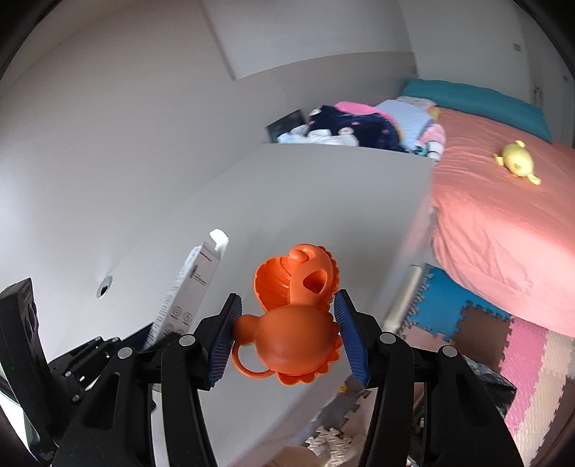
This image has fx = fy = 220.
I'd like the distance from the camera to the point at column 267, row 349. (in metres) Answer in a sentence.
Relative to the camera, the point at column 267, row 349 sits at a depth of 0.086 metres.

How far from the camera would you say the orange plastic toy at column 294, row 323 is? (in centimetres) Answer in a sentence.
The camera sees the orange plastic toy at column 294, row 323 at a depth of 8.9 centimetres.

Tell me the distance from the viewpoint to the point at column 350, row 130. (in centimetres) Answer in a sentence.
The camera sees the point at column 350, row 130 at a depth of 56.8 centimetres.

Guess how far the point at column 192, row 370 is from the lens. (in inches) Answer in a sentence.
The estimated depth of the point at column 192, row 370 from the camera is 2.4 inches.

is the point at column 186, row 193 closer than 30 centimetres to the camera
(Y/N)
N

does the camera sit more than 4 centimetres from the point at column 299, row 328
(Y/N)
Y

